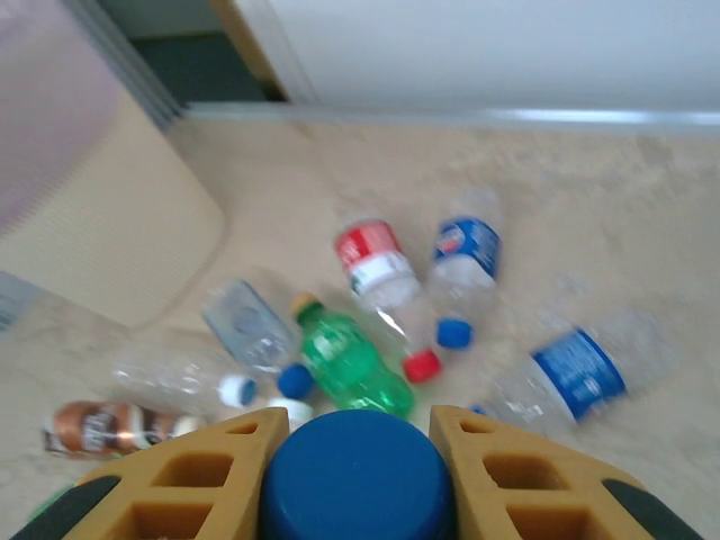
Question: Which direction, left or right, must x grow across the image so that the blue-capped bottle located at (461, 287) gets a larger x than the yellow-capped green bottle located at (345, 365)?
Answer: Right

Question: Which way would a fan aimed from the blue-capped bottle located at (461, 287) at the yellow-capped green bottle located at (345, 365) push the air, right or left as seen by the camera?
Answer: Left

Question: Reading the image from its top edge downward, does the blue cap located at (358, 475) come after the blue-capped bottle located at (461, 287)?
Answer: Yes

